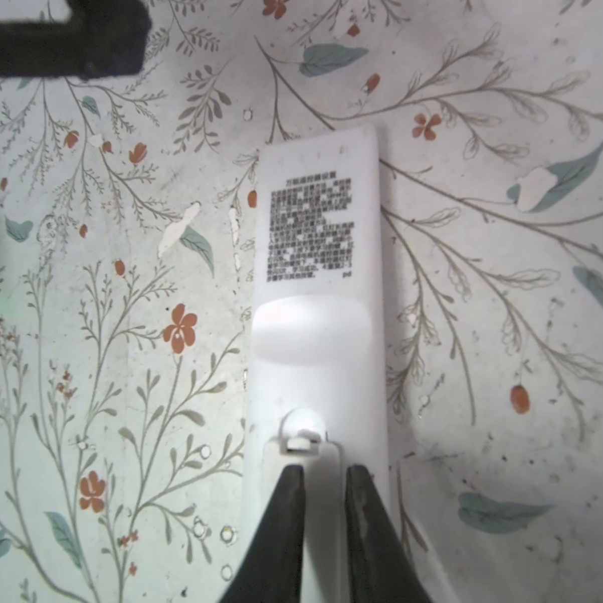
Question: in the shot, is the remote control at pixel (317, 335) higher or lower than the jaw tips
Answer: Higher.

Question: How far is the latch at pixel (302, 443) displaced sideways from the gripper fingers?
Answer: Left by 0.2 in.

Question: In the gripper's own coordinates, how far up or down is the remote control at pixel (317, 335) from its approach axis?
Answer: Up by 1.0 in.

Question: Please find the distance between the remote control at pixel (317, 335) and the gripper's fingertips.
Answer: 1.6 in.

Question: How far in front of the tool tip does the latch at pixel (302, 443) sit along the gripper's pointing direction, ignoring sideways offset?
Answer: 0.5 in.

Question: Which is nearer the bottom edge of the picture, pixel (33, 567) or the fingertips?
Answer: Pixel (33, 567).

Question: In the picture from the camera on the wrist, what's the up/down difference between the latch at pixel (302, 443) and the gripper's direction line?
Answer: Up by 0.1 in.

